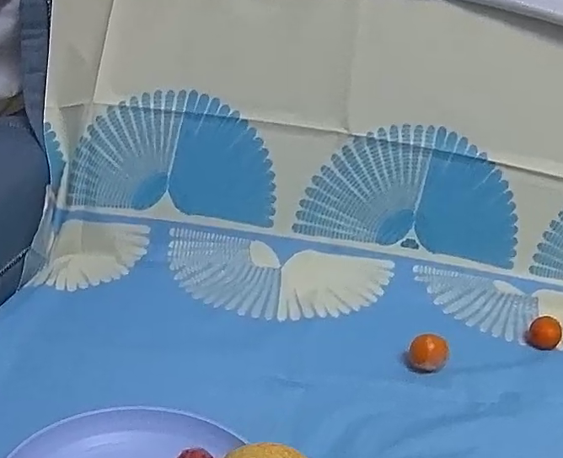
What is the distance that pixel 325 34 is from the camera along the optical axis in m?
0.74

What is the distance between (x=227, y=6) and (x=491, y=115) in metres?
0.34

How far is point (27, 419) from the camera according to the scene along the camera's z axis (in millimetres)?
473

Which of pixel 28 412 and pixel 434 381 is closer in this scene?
pixel 28 412

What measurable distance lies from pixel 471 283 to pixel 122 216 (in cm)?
43.5

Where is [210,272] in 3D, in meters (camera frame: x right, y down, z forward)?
(-0.083, 0.050, 0.735)

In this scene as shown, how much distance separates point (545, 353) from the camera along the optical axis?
60.3 centimetres

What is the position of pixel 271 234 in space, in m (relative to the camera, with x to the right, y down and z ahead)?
(-0.012, 0.006, 0.779)

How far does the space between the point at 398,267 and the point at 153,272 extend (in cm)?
29.1

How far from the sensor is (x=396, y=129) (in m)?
0.75

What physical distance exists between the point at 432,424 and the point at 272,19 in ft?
1.64

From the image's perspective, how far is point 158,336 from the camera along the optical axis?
2.001ft

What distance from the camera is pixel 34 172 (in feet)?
2.44

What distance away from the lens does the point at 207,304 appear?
0.68 m

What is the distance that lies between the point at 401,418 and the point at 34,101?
2.012 feet

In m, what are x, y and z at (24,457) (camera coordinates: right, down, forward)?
(-0.185, 0.158, 0.404)

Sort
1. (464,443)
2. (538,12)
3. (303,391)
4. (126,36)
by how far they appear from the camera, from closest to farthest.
(464,443) → (303,391) → (538,12) → (126,36)

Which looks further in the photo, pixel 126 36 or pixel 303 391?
pixel 126 36

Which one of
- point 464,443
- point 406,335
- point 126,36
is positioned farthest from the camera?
point 126,36

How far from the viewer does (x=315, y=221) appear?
2.537 feet

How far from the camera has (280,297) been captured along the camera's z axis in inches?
27.18

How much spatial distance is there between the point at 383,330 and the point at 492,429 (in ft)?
0.58

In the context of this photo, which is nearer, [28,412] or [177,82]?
[28,412]
